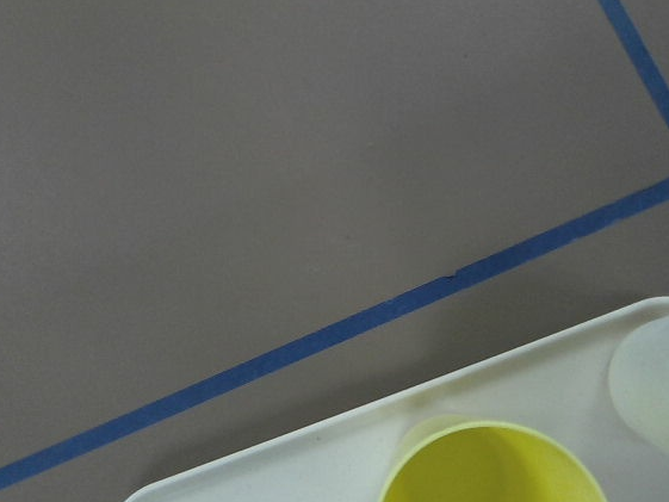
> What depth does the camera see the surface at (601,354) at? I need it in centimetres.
It's roughly 26.0 cm from the lens.
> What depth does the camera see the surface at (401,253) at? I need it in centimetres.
It's roughly 27.4 cm from the lens.
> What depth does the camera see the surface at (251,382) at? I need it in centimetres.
It's roughly 26.9 cm from the lens.
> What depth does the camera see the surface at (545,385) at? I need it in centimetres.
It's roughly 25.9 cm from the lens.
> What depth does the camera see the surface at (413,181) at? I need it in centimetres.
It's roughly 27.9 cm from the lens.
